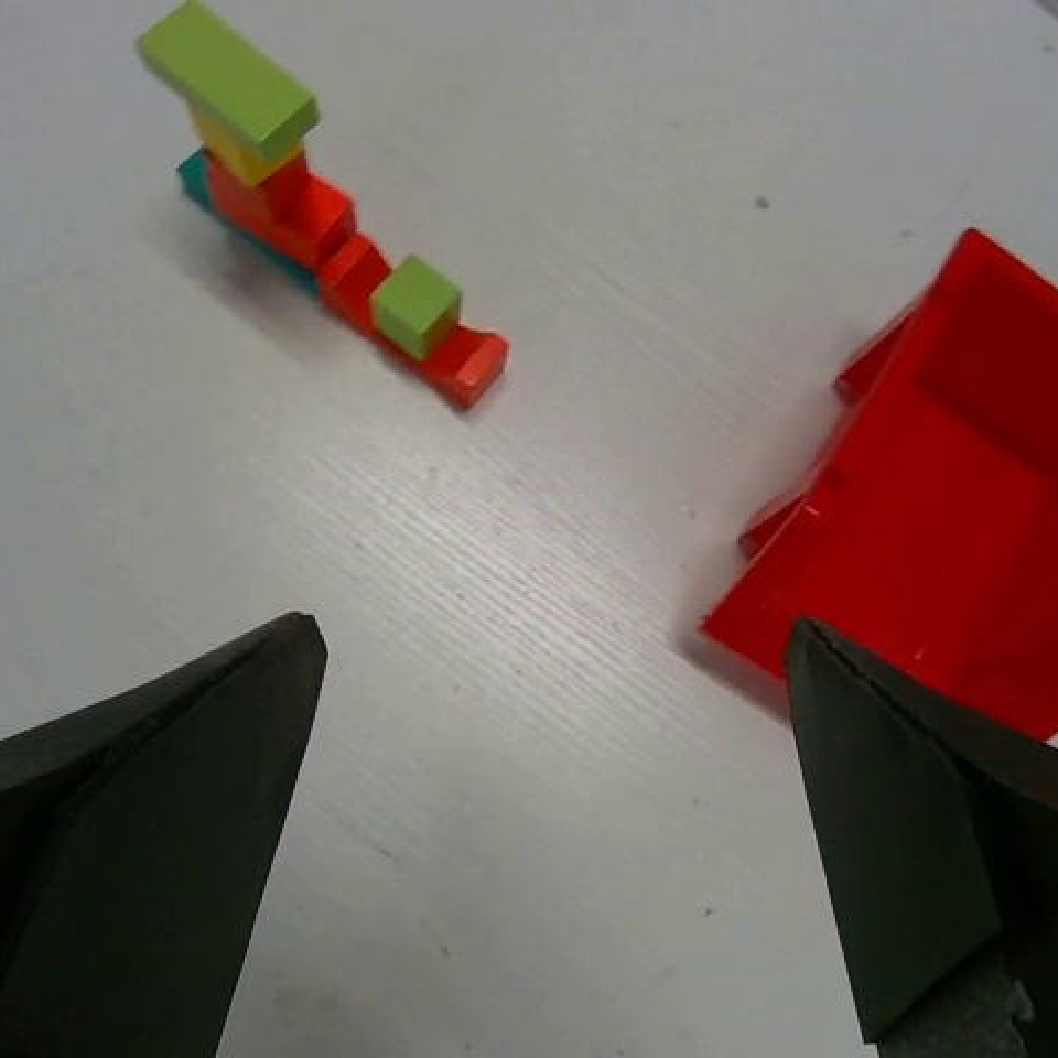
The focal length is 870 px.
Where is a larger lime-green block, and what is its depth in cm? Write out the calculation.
Position in the image: (199, 56)
Endpoints: (205, 109), (254, 47)
Span in the image = √((254 - 205)² + (109 - 47)²) = 79 px
True span ≈ 2.5 cm
Distance = focal length × true span / span in the image = 870 × 2.5 / 79 = 27.5 cm
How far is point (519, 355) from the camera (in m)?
0.361
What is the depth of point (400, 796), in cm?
31.6
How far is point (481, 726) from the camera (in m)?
0.326
